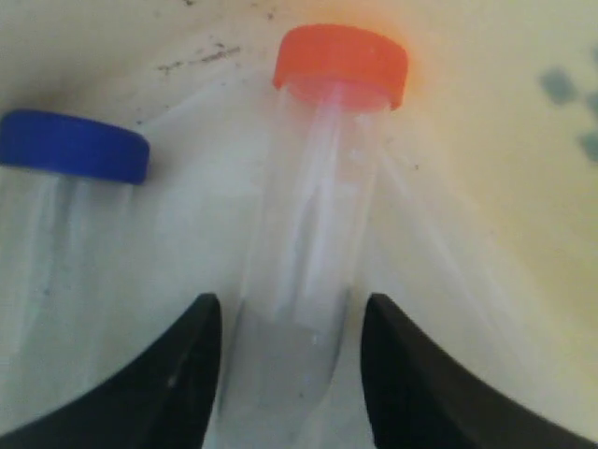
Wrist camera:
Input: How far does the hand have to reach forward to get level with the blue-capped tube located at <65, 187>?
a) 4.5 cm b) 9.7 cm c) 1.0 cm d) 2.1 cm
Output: d) 2.1 cm
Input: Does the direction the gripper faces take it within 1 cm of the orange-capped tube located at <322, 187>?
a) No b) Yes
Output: a) No
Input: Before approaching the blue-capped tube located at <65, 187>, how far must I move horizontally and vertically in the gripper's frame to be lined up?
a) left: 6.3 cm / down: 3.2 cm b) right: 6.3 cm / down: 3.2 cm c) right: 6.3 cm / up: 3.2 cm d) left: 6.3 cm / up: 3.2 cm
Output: d) left: 6.3 cm / up: 3.2 cm
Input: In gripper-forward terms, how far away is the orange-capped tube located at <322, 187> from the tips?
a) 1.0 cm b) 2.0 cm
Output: b) 2.0 cm
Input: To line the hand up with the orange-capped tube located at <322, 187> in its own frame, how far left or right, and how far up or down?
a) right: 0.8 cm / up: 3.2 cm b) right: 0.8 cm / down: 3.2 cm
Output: a) right: 0.8 cm / up: 3.2 cm
